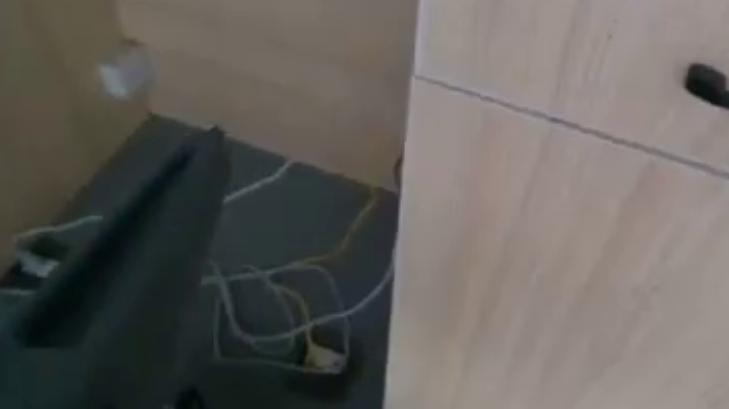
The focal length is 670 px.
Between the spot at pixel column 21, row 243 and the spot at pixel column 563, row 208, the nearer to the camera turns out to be the spot at pixel column 563, row 208.
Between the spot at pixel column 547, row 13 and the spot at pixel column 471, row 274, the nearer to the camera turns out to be the spot at pixel column 547, row 13.
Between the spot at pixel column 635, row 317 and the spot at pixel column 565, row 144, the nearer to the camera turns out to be the spot at pixel column 565, row 144.
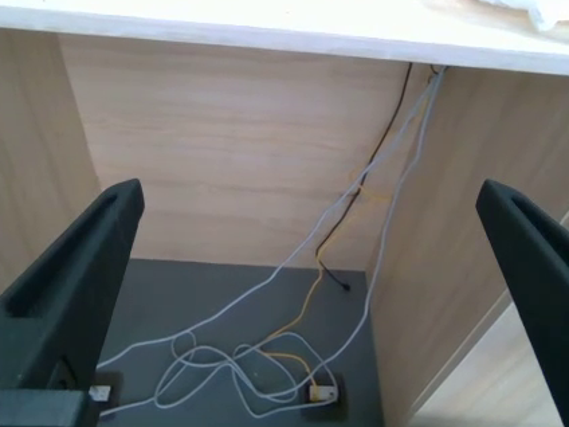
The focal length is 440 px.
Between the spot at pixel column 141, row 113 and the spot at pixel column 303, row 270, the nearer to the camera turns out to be the spot at pixel column 141, row 113.
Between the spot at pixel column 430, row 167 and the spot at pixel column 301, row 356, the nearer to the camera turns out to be the spot at pixel column 430, row 167.
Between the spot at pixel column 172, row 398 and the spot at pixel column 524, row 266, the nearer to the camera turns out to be the spot at pixel column 524, row 266.
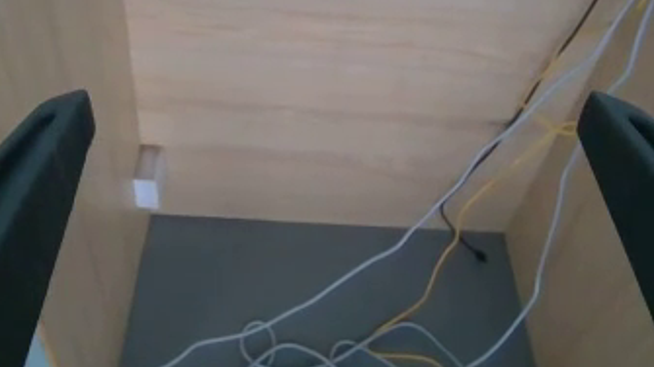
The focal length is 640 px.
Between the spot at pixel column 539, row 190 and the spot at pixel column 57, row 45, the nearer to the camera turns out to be the spot at pixel column 57, row 45.
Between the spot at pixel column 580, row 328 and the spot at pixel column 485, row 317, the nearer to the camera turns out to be the spot at pixel column 580, row 328.
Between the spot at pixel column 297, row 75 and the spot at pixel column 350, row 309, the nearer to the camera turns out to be the spot at pixel column 297, row 75.
